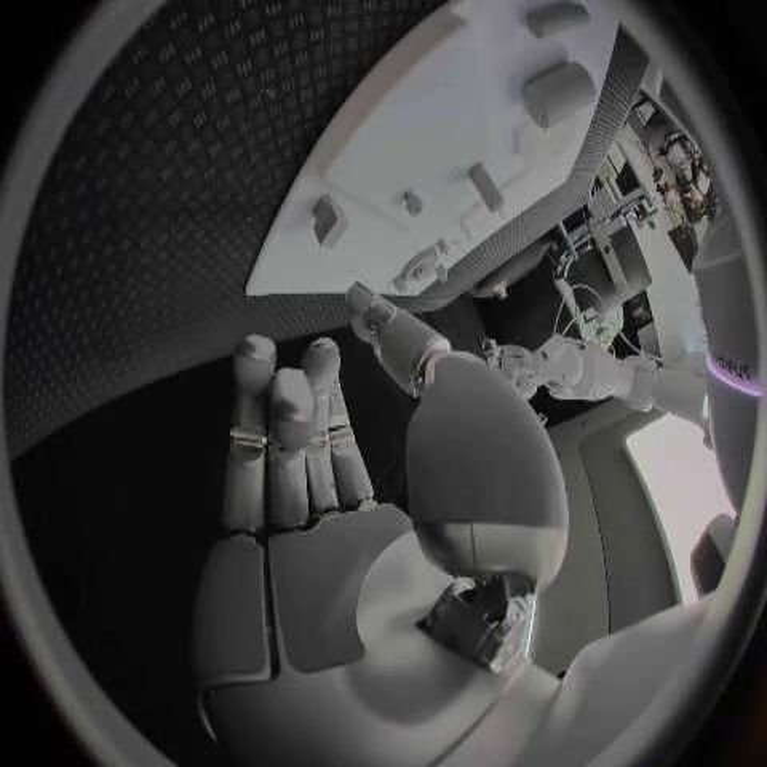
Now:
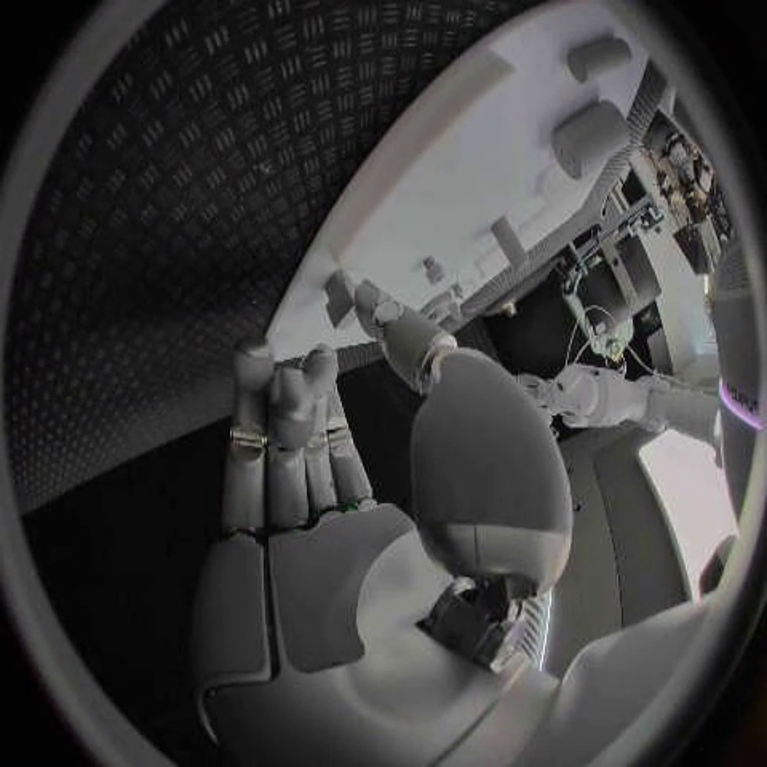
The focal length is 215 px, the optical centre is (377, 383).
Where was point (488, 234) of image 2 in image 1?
[467, 179]
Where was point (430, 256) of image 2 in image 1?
[410, 189]
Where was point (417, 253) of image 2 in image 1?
[398, 185]
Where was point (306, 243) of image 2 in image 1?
[297, 167]
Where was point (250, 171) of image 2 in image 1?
[256, 95]
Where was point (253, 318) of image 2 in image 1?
[245, 239]
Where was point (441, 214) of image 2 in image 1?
[417, 147]
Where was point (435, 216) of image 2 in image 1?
[411, 148]
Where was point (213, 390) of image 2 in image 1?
[203, 321]
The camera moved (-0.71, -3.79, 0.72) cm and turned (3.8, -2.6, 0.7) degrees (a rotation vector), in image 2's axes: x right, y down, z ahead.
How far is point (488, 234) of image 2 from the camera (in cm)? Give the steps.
Same point in image 1: (467, 179)
Lens distortion: too large to triangulate
Depth: about 15.5 cm
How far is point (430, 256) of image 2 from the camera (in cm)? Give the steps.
Same point in image 1: (410, 189)
Lens distortion: too large to triangulate
Depth: about 14.1 cm
